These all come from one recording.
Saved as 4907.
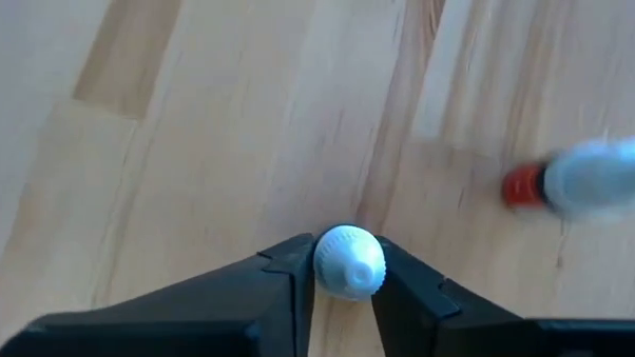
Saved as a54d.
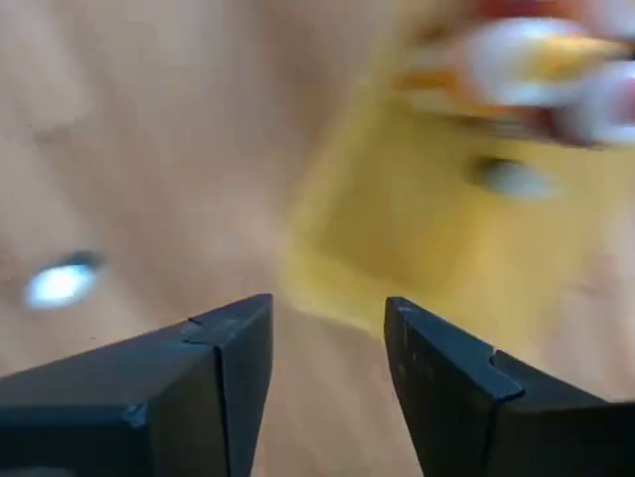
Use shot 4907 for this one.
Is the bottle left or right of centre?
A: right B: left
A
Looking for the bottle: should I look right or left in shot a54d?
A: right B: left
A
